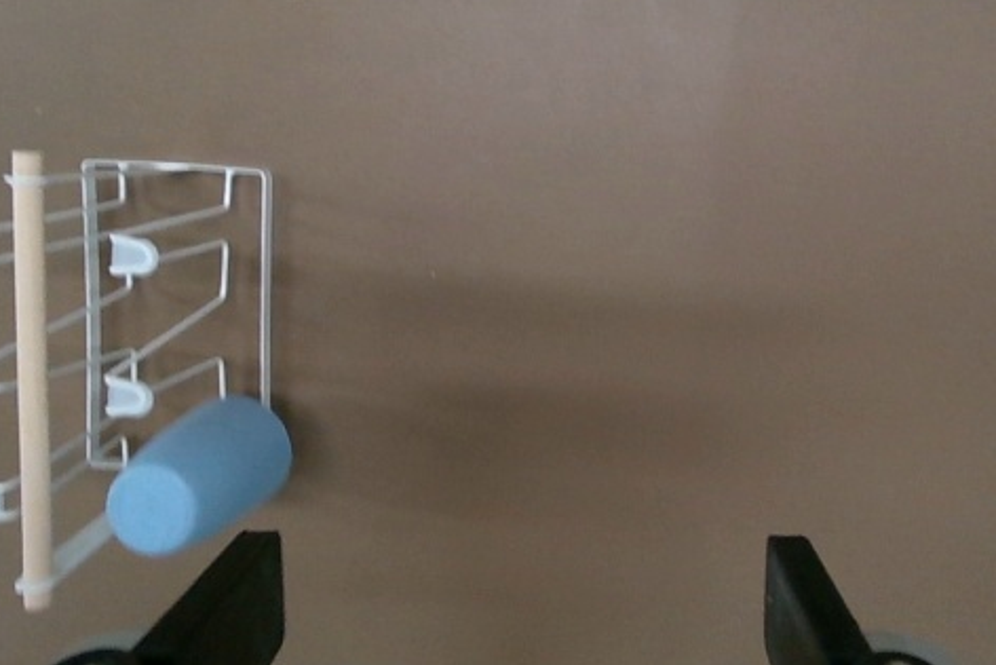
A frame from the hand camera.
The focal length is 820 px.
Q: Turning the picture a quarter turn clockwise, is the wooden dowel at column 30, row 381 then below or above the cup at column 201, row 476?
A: above
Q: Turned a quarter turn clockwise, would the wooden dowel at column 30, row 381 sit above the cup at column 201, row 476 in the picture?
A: yes
